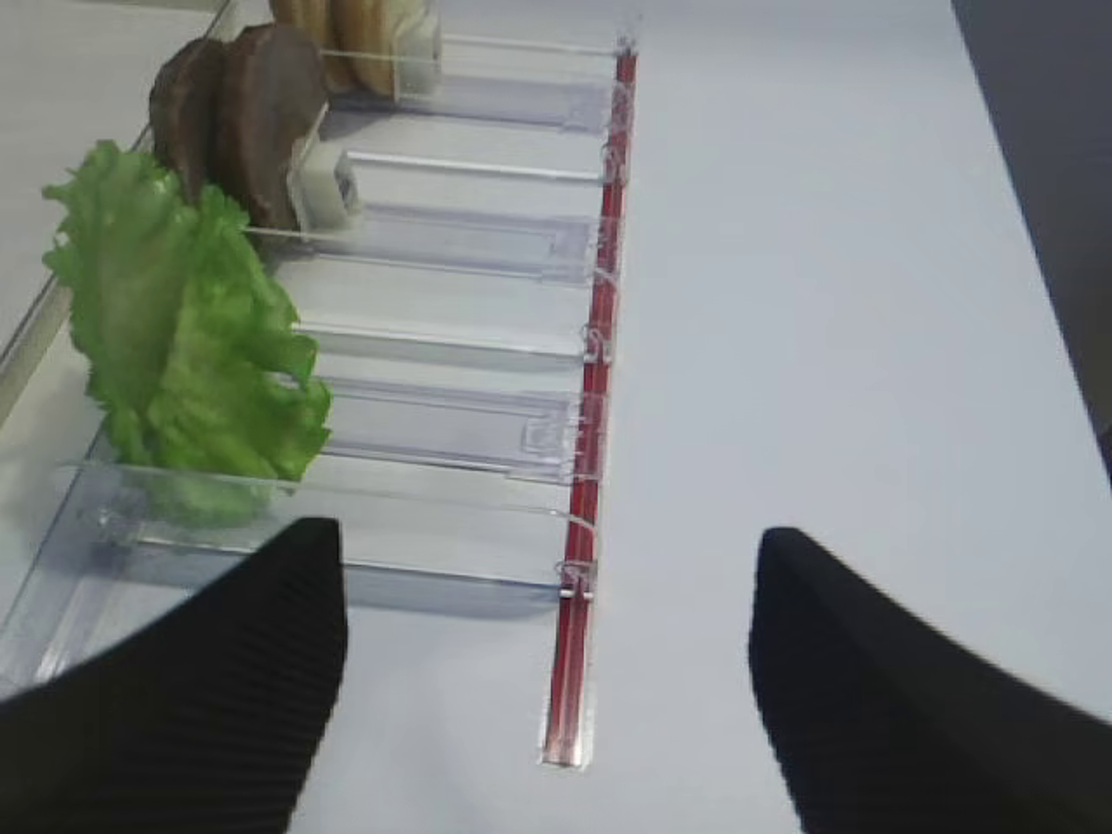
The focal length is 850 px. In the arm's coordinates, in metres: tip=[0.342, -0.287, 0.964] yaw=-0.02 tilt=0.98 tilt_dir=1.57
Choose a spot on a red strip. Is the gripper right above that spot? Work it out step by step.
Red strip: at (569, 669)
Going straight down, the gripper lands at: (566, 781)
Gap right in the picture ≈ 0.000 m
Gap up in the picture ≈ 0.034 m
Picture right, in the arm's axes = (cos(yaw), sin(yaw)) = (cos(-0.02), sin(-0.02)) = (1.000, -0.020)
Picture up, in the arm's axes = (-sin(yaw), cos(yaw)) = (0.020, 1.000)
Move = gap right × picture right + gap up × picture up = 0.000 × (1.000, -0.020) + 0.034 × (0.020, 1.000) = (0.001, 0.034) m
New position = tip + move = (0.342, -0.287) + (0.001, 0.034) = (0.343, -0.253) m
Distance to move = √(0.001² + 0.034²) = 0.034 m
Lined up (within 0.02 m)? 0.034 ≥ 0.02, so no
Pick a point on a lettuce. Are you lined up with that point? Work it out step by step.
Lettuce: at (202, 383)
Going straight down, the gripper lands at: (566, 781)
Gap right in the picture ≈ -0.119 m
Gap up in the picture ≈ 0.112 m
Picture right, in the arm's axes = (cos(yaw), sin(yaw)) = (cos(-0.02), sin(-0.02)) = (1.000, -0.020)
Picture up, in the arm's axes = (-sin(yaw), cos(yaw)) = (0.020, 1.000)
Move = gap right × picture right + gap up × picture up = -0.119 × (1.000, -0.020) + 0.112 × (0.020, 1.000) = (-0.117, 0.114) m
New position = tip + move = (0.342, -0.287) + (-0.117, 0.114) = (0.225, -0.173) m
Distance to move = √((-0.117)² + 0.114²) = 0.163 m
Lined up (within 0.02 m)? 0.163 ≥ 0.02, so no
